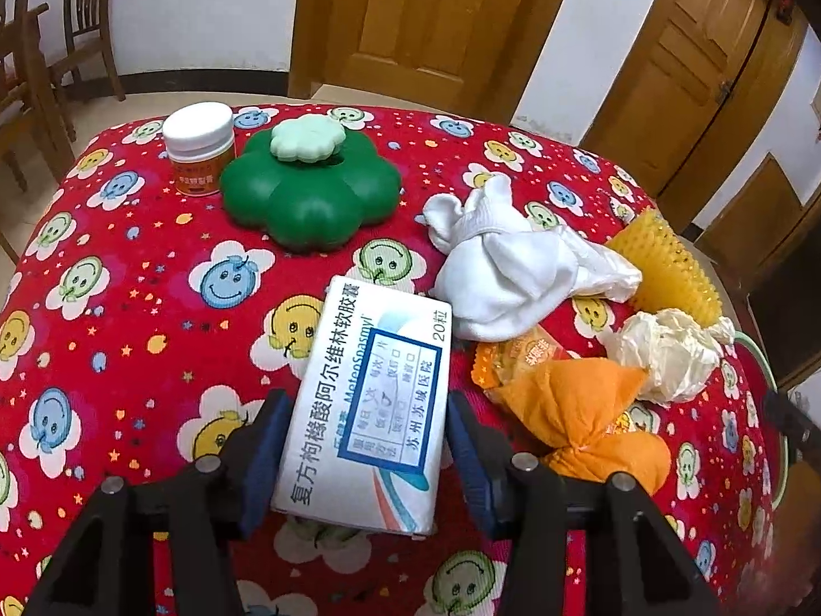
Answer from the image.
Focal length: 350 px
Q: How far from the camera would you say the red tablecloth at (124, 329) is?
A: 12.3 cm or so.
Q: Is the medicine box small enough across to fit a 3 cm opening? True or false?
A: false
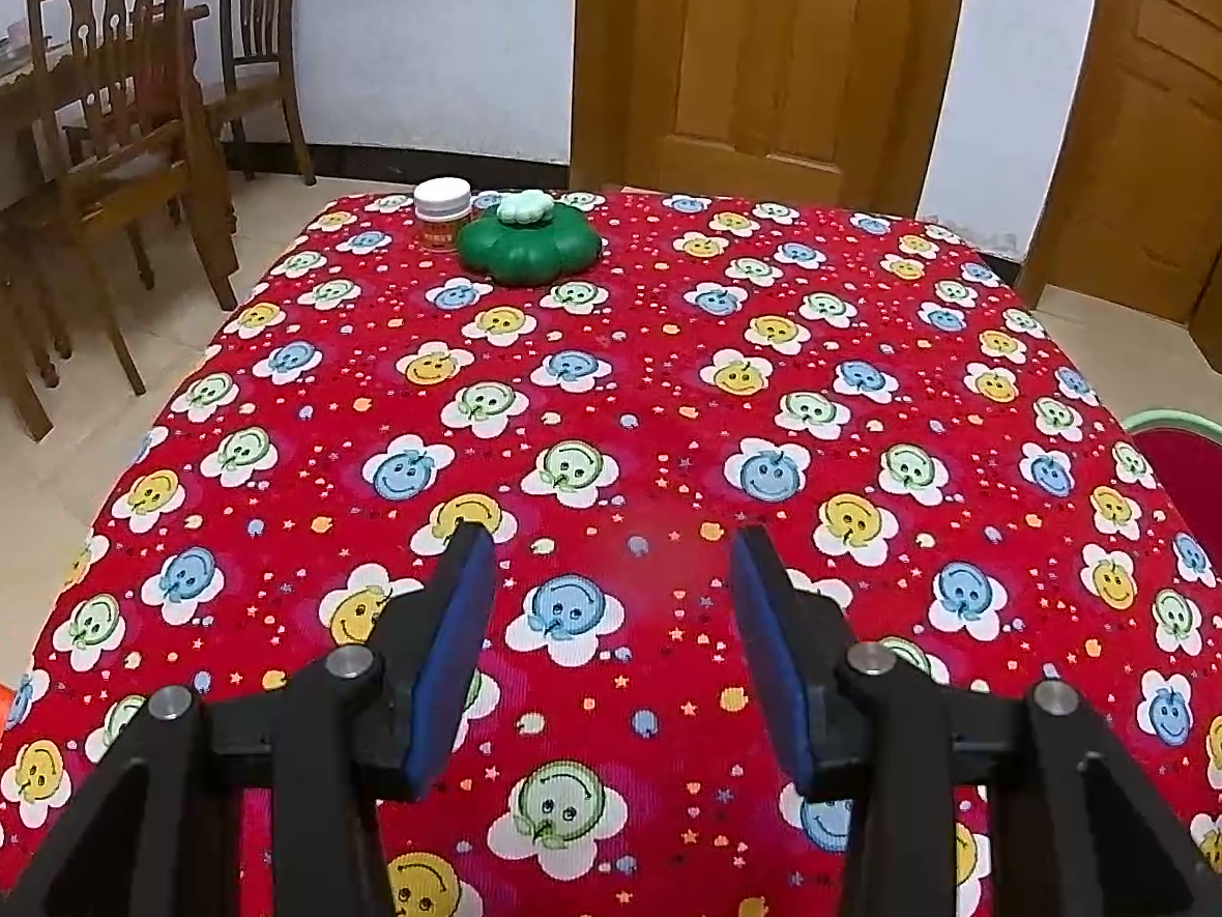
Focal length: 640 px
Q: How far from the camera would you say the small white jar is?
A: 41.1 cm or so.
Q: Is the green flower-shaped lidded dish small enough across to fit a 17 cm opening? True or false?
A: true
